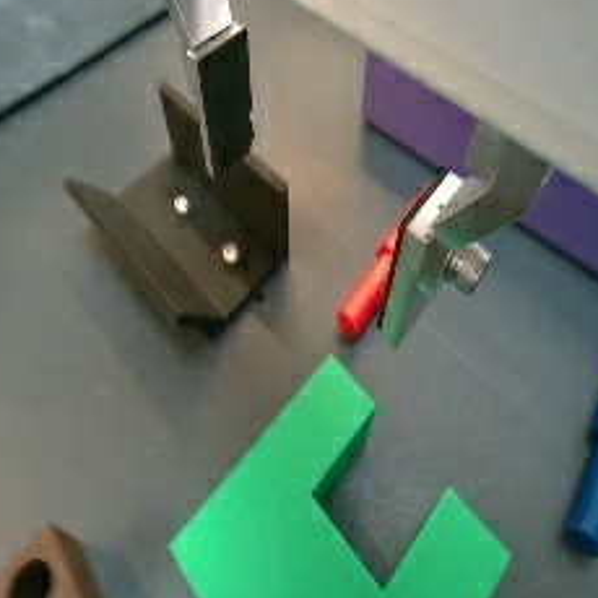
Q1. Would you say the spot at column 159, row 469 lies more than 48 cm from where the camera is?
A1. No

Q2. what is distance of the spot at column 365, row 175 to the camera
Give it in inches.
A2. Roughly 12.2 in

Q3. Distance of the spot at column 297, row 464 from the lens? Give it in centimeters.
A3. Roughly 18.1 cm

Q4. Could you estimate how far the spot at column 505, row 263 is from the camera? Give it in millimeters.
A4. Roughly 270 mm

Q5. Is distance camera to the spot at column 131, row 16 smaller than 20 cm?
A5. No

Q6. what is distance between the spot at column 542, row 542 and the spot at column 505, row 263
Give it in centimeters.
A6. Roughly 13.0 cm

